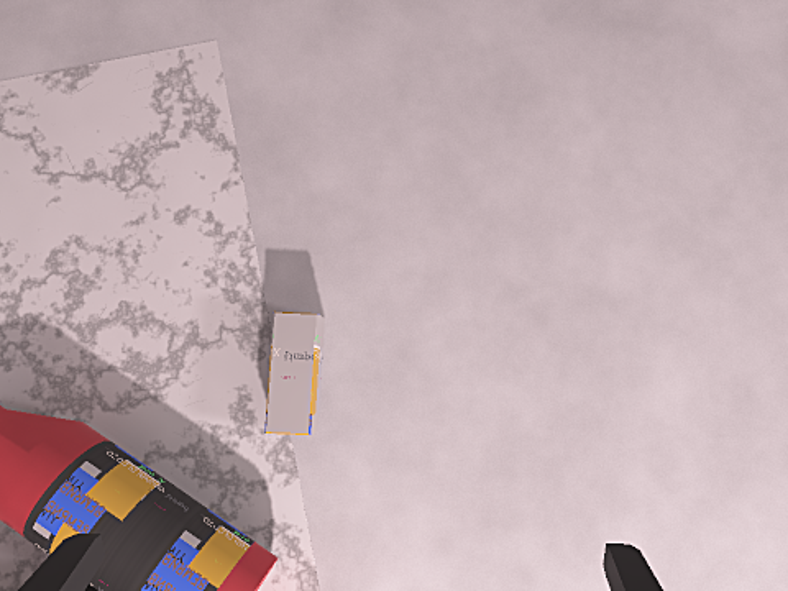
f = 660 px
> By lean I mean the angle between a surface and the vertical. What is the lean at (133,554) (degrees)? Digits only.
83
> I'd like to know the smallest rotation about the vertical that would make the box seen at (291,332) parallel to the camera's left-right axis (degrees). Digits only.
87
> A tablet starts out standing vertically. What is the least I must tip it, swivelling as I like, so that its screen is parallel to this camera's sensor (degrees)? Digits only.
82
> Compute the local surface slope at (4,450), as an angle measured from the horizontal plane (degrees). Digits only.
27
